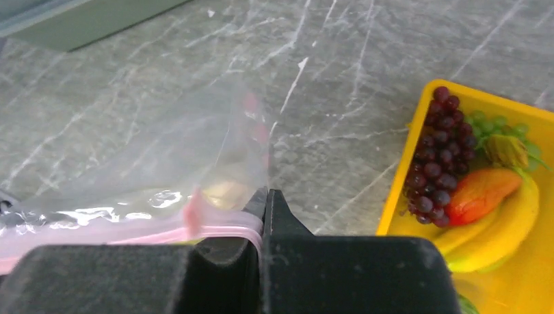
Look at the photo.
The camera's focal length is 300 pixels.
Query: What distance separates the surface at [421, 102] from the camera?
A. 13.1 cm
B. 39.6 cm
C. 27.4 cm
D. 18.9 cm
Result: B
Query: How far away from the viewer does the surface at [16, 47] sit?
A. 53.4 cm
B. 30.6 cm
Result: A
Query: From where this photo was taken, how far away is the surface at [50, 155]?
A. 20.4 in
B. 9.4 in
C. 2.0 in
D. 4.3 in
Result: A
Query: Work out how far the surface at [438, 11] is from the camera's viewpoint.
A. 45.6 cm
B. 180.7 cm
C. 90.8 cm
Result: A
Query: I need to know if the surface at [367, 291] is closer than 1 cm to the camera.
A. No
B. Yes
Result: A
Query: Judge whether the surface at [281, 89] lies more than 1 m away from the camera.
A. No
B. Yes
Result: A
